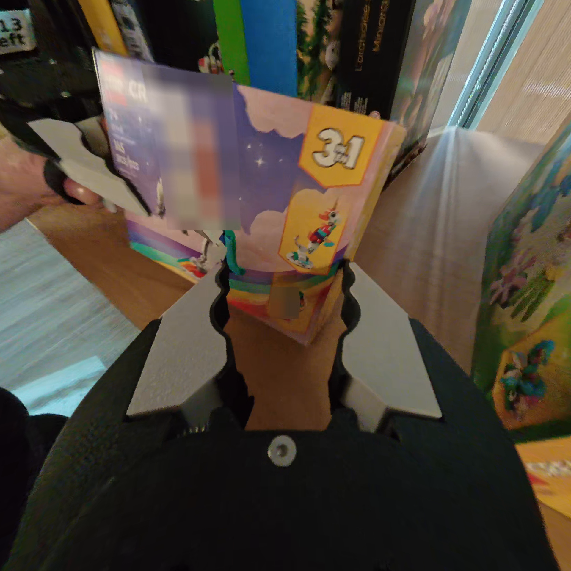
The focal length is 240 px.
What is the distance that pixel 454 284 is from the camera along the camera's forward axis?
23.3 centimetres

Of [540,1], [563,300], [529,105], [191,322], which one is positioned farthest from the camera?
[529,105]

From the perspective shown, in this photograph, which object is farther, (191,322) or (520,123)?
(520,123)

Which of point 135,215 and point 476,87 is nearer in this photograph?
point 135,215

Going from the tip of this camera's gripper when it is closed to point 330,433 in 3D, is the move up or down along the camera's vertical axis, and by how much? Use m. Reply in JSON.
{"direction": "down", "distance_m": 0.047}

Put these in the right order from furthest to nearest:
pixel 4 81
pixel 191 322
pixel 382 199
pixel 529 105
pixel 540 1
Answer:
pixel 529 105, pixel 540 1, pixel 382 199, pixel 4 81, pixel 191 322

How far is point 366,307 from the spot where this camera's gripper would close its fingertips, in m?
0.070

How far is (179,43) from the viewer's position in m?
0.295

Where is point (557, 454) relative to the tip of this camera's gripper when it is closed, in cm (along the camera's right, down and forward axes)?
(11.6, 8.7, -5.0)

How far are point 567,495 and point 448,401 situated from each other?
0.134m

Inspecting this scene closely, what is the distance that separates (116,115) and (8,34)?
0.142m

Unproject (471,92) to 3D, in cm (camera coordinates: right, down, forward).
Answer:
(34.3, -35.7, 44.2)

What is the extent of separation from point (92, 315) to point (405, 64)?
200.4 cm

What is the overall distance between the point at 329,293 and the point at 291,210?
0.056m

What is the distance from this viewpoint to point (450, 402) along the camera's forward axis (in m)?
0.063

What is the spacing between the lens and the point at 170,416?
0.195 feet

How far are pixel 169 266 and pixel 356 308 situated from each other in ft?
0.591

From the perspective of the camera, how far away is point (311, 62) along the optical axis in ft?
0.794

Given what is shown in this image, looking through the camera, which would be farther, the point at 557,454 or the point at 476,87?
the point at 476,87

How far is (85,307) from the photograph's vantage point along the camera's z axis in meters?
1.630

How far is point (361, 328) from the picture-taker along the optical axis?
86 millimetres

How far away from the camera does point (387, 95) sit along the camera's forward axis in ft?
0.728

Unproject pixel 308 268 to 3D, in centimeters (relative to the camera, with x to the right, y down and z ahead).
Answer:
(1.4, -1.0, 14.4)

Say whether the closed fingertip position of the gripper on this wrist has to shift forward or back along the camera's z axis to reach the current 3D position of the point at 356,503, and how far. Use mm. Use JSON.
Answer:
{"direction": "back", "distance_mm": 110}

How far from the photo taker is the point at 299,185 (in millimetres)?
124

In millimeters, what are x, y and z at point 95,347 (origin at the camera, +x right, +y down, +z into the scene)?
(-1157, 378, 1460)

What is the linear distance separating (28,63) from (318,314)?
12.61 inches
